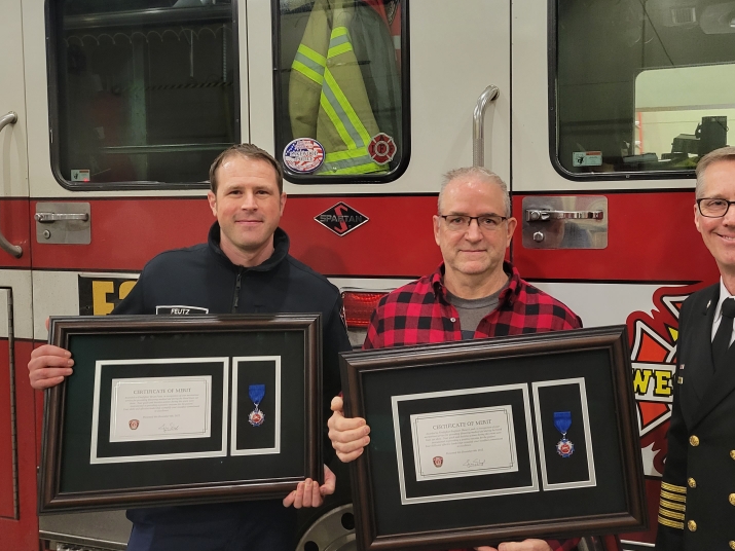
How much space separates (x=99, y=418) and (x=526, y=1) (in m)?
1.73

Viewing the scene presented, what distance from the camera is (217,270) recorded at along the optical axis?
2.16m

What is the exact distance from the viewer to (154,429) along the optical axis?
2003 millimetres

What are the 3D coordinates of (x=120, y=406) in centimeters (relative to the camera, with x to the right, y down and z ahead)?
(-66, 35, 201)

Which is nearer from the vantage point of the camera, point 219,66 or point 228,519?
point 228,519

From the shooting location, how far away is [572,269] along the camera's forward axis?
215 centimetres

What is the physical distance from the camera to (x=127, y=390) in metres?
2.00

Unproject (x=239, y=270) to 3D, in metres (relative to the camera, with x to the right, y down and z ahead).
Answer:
(-0.37, -0.01, 2.14)

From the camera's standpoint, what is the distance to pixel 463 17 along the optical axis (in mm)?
2224

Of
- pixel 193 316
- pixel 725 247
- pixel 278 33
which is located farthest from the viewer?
pixel 278 33

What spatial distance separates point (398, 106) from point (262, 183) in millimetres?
594

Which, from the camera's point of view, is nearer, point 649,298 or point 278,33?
point 649,298

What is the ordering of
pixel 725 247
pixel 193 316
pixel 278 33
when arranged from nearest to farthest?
pixel 725 247, pixel 193 316, pixel 278 33

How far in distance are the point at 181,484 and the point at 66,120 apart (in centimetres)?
166

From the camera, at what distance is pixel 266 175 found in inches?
81.8

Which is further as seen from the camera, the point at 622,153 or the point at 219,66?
the point at 219,66

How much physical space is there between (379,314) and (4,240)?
5.76 feet

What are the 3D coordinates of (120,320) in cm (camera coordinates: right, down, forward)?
(-66, 12, 199)

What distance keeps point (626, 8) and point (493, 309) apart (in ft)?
3.50

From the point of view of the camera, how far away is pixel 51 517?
2987mm

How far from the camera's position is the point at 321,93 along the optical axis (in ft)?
8.16

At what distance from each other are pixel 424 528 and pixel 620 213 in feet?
3.52

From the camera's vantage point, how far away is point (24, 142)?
2.95 meters
